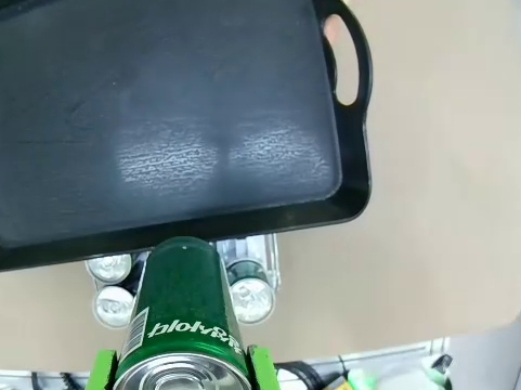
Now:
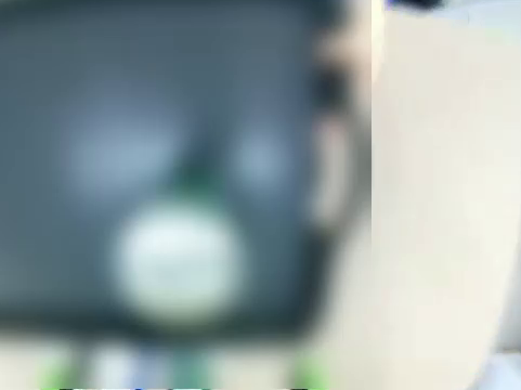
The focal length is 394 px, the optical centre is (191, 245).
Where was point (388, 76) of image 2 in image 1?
[386, 8]
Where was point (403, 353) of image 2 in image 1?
[453, 274]
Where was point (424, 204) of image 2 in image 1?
[441, 116]
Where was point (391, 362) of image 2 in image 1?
[443, 284]
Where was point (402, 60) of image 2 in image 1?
out of view
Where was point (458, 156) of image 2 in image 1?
[462, 73]
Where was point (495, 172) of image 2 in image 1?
[499, 87]
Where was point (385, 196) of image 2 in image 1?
[405, 110]
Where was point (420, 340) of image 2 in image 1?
[467, 258]
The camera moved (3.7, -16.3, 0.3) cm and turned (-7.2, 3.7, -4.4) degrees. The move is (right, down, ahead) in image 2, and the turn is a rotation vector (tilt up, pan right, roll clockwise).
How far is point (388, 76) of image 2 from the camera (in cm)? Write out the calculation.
In image 1: (386, 8)
Lens distortion: too large to triangulate
Depth by eye ≈ 41.0 cm
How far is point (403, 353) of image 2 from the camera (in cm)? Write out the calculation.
In image 1: (453, 274)
Lens distortion: too large to triangulate
Depth by eye ≈ 54.2 cm
